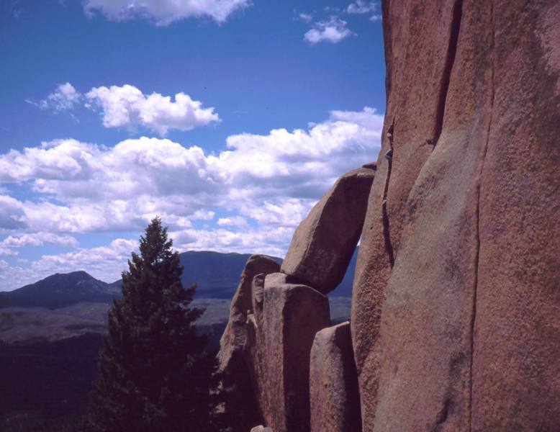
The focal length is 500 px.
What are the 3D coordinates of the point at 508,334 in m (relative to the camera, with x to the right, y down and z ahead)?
(2.21, 1.15, 4.83)

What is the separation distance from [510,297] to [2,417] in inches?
2678

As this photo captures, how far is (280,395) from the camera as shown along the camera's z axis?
11.4m

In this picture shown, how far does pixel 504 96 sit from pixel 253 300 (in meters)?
11.3

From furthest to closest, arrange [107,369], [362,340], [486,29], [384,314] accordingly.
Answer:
[107,369] → [362,340] → [384,314] → [486,29]

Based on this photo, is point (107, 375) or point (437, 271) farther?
point (107, 375)

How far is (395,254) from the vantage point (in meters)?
7.91

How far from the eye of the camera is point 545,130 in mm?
4730

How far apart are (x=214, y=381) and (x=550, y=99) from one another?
51.7ft

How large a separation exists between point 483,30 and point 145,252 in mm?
18023

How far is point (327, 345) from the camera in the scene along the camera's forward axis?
9.12 metres

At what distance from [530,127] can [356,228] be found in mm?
6417

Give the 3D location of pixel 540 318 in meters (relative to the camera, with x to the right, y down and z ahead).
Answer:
(2.38, 0.94, 4.57)

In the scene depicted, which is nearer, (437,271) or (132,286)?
(437,271)

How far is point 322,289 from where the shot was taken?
11.6 m

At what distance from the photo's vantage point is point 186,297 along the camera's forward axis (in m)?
20.5

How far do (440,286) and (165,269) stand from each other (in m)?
16.9

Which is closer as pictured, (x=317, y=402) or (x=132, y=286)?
(x=317, y=402)

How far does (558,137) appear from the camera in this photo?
461 cm

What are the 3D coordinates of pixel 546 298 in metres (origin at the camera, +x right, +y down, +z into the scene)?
(2.44, 0.75, 4.55)

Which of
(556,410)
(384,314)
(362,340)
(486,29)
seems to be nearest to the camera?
(556,410)

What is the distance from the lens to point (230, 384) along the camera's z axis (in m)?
17.5

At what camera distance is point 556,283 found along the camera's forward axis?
4.50 metres
